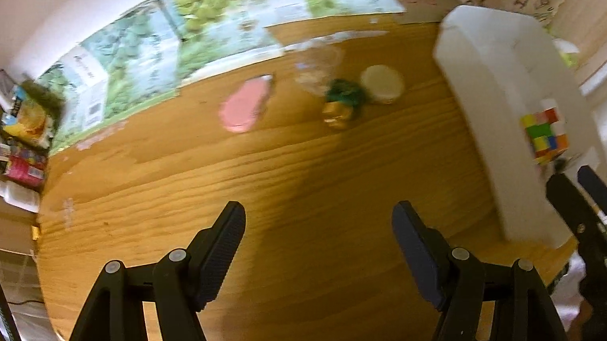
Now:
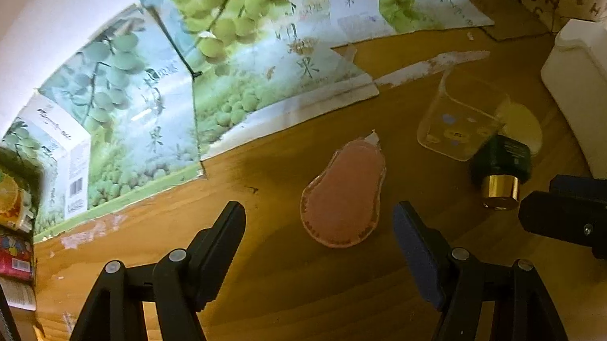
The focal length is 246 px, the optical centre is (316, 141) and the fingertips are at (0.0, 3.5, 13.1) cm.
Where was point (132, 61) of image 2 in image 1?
[145, 30]
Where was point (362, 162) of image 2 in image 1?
[255, 88]
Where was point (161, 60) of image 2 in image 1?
[163, 30]
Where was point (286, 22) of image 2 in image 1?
[239, 10]
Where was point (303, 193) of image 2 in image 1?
[223, 102]
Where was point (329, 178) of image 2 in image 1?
[237, 95]
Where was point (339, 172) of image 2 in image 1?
[242, 92]
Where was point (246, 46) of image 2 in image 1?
[214, 24]
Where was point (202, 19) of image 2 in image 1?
[188, 7]
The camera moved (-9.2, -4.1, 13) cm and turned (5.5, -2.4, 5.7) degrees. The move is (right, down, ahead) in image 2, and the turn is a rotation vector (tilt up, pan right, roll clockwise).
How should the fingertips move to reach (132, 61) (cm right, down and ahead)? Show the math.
In image 1: (145, 30)
Lens distortion: too large to triangulate
Depth ≈ 16.9 cm
Right of the camera ≈ -16.8 cm
Down from the camera ≈ -7.3 cm
Offset = (right, down, depth) - fingertips = (-16.8, -7.3, 16.9) - (0.0, 3.5, 13.1) = (-16.8, -10.8, 3.8) cm
Is that point where the fingertips would close? no
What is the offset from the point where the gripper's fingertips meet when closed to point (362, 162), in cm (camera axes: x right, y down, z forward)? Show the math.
In image 1: (255, 88)
Lens distortion: small
With the camera's turn undone = (255, 88) rotated by (-5.5, 2.4, -5.7) degrees = (263, 118)
Parallax in x = 263 - 362 = -99 px
Pixels from centre = 263 - 316 = -53 px
Depth = (focal length × move right - pixels from centre × move ahead) / parallax = (246 × (-9.2) - (-53) × 13) / (-99) = (-2263.2 - (-689)) / (-99) = -1574.2 / (-99) = 15.9 cm
Right of the camera = (x - centre x) × depth / focal length = (362 - 316) × 15.9 / 246 = 3.0 cm
Down from the camera = (y - centre y) × depth / focal length = (162 - 141) × 15.9 / 246 = 1.4 cm
Offset = (right, down, depth) - fingertips = (3.0, 1.4, 15.9) - (0.0, 3.5, 13.1) = (3.0, -2.1, 2.8) cm
Is that point where the fingertips would close? no
